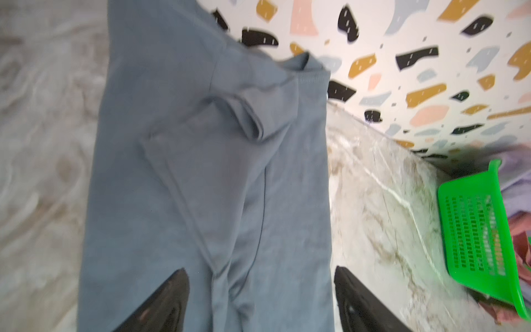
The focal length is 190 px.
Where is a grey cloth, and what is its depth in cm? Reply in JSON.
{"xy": [201, 172], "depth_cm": 17.9}
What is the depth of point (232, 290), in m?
0.18
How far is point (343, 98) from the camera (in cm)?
32.1
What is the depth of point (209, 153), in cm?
18.5
